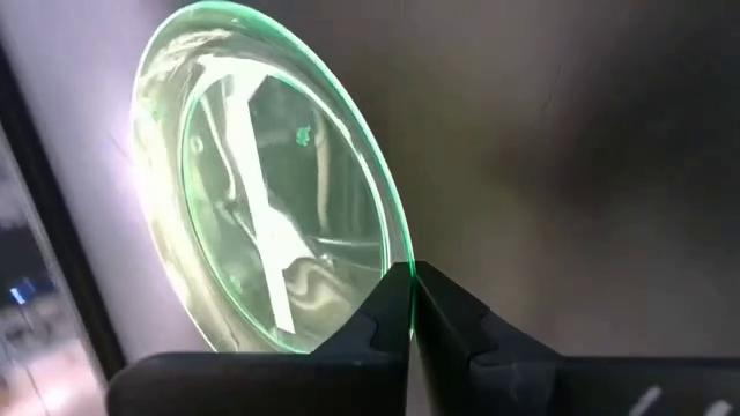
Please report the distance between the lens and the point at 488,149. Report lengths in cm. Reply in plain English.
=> The depth of the point at 488,149 is 16.2 centimetres.
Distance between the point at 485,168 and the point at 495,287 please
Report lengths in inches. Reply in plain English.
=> The segment joining the point at 485,168 and the point at 495,287 has a length of 2.3 inches.
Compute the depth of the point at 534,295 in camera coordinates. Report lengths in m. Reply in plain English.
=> Seen from the camera, the point at 534,295 lies at a depth of 0.171 metres.
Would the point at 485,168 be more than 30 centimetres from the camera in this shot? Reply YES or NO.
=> NO
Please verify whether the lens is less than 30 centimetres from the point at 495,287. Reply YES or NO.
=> YES
